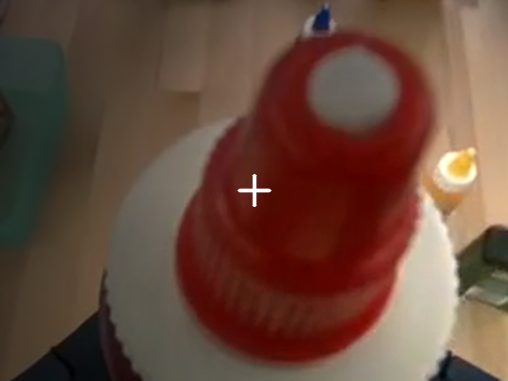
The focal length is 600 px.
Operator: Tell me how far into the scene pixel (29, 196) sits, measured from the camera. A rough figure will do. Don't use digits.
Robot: Forty-nine centimetres.
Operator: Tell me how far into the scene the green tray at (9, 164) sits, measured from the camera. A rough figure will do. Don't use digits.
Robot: Fifty-four centimetres.
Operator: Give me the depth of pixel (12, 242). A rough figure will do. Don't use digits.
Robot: Fifty centimetres.
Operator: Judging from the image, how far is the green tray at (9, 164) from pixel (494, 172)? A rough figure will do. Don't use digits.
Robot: Forty-five centimetres.
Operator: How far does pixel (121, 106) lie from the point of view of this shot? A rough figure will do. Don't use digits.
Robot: Fifty-eight centimetres.
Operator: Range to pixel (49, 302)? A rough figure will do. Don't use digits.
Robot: Forty-nine centimetres.
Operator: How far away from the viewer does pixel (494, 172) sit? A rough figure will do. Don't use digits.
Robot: Fifty-eight centimetres.
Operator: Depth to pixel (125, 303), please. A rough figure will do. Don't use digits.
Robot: Six centimetres.
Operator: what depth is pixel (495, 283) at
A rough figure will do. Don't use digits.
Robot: Forty-eight centimetres.
